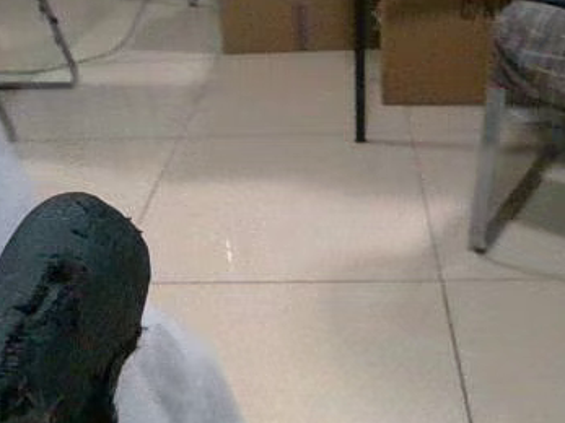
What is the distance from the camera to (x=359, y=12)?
1302 mm

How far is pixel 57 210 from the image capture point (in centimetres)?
9.0

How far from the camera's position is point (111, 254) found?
0.09m

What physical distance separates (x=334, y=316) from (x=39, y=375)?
0.92 m

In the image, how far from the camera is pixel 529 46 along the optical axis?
825 millimetres

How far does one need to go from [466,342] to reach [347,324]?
16.8 centimetres

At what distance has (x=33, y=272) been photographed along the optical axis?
7.4 centimetres

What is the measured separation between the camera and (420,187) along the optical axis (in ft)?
4.08

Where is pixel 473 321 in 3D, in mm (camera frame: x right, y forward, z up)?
(272, 940, -157)

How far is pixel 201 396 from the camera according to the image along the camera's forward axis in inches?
27.01

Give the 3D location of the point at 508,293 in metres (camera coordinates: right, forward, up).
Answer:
(0.338, 0.981, -0.123)

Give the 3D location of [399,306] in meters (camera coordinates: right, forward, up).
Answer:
(0.173, 0.980, -0.141)

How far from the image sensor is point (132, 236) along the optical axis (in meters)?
0.10

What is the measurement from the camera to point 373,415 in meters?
0.83
